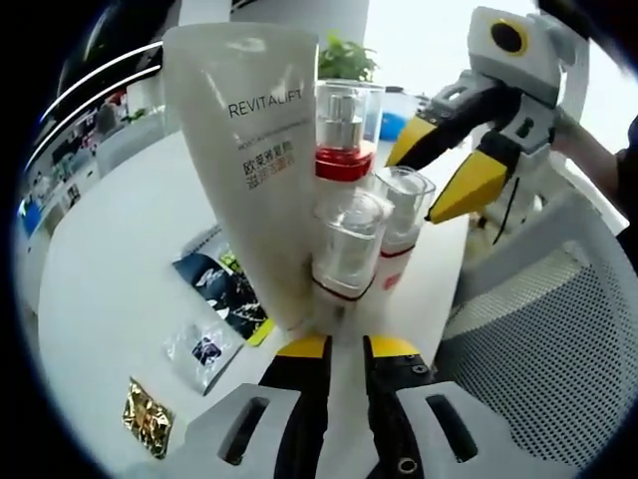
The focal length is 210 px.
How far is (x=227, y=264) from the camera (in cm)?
19.4

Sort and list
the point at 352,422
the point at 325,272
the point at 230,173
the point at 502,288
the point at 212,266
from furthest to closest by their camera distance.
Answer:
the point at 212,266 > the point at 502,288 > the point at 352,422 > the point at 325,272 > the point at 230,173

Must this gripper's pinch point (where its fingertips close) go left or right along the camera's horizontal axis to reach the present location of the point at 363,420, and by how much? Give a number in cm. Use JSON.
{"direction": "right", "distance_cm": 1.9}

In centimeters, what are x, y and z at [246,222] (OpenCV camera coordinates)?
(-3.0, -0.8, 6.3)

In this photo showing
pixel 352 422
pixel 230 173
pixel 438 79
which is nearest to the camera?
pixel 230 173

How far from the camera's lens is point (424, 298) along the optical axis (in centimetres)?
19.0

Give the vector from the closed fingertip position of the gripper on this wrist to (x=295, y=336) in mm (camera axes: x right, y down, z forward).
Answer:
(-32, 20, 27)

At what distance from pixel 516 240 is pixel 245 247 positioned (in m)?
0.230

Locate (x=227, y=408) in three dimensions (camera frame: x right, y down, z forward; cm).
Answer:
(-3.7, 5.3, 4.7)

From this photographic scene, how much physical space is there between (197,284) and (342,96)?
0.670 feet

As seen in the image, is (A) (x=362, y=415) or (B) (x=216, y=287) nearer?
(A) (x=362, y=415)

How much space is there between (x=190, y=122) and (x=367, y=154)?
0.272ft

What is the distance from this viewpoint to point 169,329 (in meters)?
0.139

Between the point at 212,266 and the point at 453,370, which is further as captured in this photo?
the point at 212,266

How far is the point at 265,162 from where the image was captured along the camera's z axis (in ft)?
0.190

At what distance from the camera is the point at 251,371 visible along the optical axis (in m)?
0.132

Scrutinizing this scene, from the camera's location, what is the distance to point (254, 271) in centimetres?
8.2

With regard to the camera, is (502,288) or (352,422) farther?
(502,288)

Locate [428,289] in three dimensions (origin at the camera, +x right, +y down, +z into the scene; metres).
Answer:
(0.088, 0.044, 0.197)

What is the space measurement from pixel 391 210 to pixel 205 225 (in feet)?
0.828

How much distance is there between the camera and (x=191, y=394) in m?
0.105

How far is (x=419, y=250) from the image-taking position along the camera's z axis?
23.4 centimetres

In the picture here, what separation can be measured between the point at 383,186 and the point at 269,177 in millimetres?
56

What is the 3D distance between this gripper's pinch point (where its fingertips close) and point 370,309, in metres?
0.063

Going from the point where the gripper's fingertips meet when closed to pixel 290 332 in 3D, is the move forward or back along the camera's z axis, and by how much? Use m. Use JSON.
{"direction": "forward", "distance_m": 0.028}

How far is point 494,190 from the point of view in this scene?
8.1cm

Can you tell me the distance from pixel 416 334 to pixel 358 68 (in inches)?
35.94
